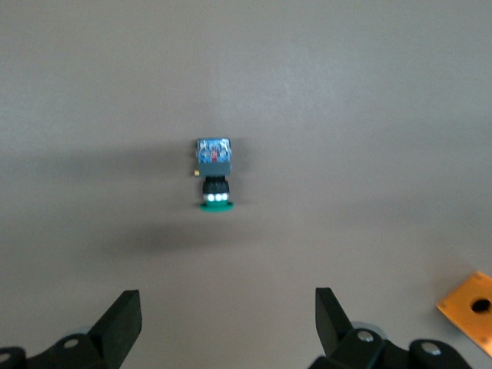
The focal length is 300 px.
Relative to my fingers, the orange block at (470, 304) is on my right.
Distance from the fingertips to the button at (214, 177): 16.7 centimetres.
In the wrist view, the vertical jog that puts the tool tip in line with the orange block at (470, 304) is 10.6 centimetres down.
